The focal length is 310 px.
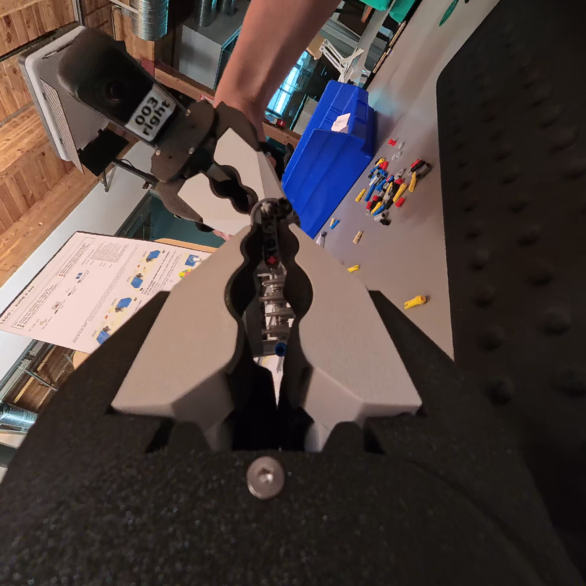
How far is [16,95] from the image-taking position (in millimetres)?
2730

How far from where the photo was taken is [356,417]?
2.65 inches

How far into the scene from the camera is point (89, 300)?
2.090 ft

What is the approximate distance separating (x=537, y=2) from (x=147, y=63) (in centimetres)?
508.2

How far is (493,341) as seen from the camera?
0.140 meters

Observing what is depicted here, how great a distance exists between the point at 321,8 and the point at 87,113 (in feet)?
2.623

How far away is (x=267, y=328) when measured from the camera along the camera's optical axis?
0.143m

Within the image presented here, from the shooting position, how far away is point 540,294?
0.419 feet

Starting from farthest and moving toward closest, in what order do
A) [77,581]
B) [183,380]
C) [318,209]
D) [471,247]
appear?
1. [318,209]
2. [471,247]
3. [183,380]
4. [77,581]

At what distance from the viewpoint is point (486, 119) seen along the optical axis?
20.2 centimetres

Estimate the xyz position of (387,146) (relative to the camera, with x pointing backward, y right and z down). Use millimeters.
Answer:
(-423, 131, -209)

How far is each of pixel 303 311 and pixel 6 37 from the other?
413.1cm

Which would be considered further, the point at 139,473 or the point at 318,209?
the point at 318,209

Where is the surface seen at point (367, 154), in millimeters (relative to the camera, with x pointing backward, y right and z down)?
(-456, 112, -213)

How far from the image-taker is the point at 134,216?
4435mm

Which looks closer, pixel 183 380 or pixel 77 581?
pixel 77 581

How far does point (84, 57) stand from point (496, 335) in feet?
0.874

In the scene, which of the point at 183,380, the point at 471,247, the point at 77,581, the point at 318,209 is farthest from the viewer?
the point at 318,209

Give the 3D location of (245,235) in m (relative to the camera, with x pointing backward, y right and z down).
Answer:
(-0.119, -0.019, -0.024)

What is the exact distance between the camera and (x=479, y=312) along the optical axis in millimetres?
151

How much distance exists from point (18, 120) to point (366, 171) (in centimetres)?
409.0

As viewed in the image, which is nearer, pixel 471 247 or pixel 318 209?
pixel 471 247

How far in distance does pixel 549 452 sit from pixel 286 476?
99 millimetres
